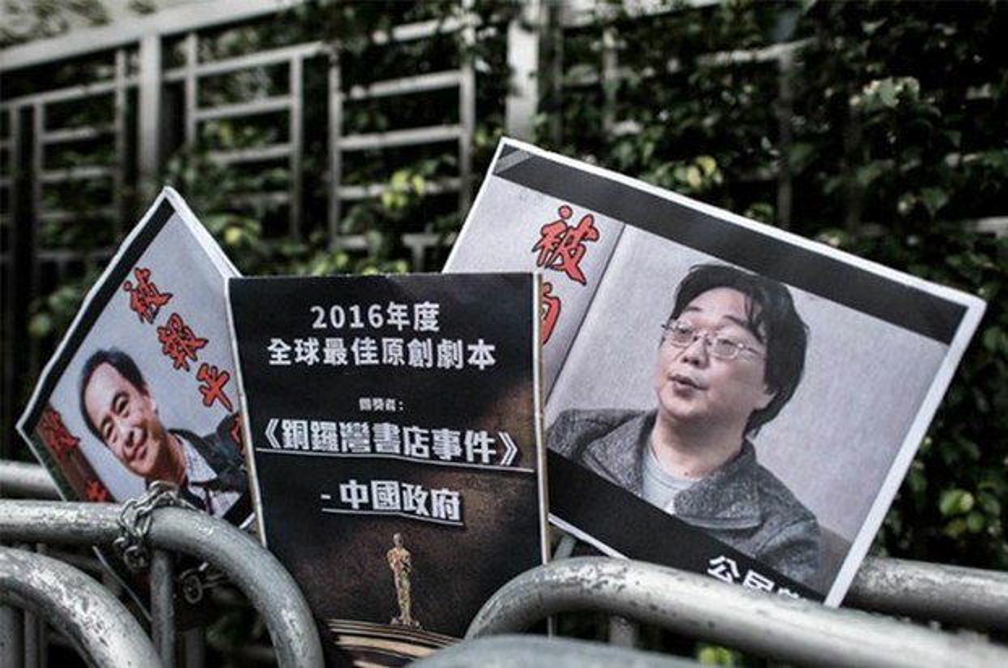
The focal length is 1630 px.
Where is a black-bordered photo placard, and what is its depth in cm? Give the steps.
Position in the image: (713, 373)
Edge pixels: (480, 198), (888, 500)
Size in pixels = √((888 − 480)² + (500 − 198)²) = 508 px
Real size ≈ 44.4 cm
Depth = focal length × real size ÷ size in pixels = 1630 × 44.4 ÷ 508 = 142.5 cm
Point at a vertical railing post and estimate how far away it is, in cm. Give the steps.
Position in the image: (149, 112)
Edge pixels: (145, 198), (151, 34)
Size in pixels = √((151 − 145)² + (198 − 34)²) = 164 px
Real size ≈ 37.9 cm
Depth = focal length × real size ÷ size in pixels = 1630 × 37.9 ÷ 164 = 376.7 cm
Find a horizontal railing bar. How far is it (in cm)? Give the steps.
Position in the image: (248, 60)
Edge pixels: (166, 77), (323, 46)
Size in pixels = √((323 − 166)² + (77 − 46)²) = 160 px
Real size ≈ 34.2 cm
Depth = focal length × real size ÷ size in pixels = 1630 × 34.2 ÷ 160 = 348.4 cm
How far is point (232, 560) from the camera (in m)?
1.549
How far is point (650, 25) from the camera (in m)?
2.905
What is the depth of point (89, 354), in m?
1.723
